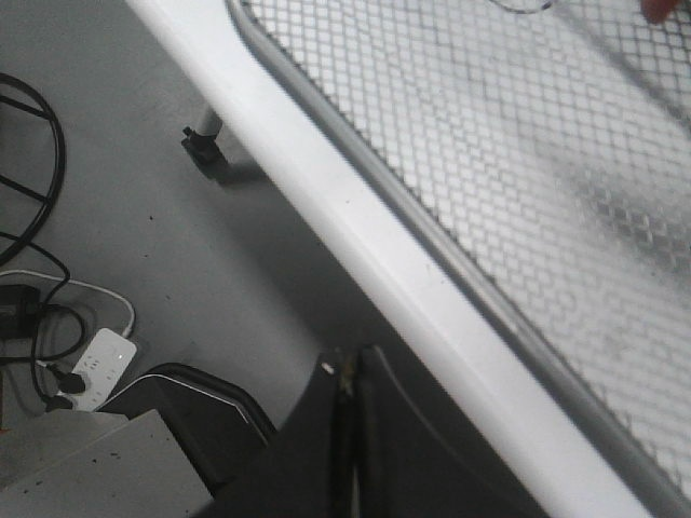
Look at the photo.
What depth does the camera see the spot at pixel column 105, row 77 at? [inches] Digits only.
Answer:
45.4
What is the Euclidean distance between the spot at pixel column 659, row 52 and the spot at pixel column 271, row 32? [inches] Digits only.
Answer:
6.3
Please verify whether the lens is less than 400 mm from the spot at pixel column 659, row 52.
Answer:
yes
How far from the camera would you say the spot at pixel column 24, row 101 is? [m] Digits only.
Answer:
1.152
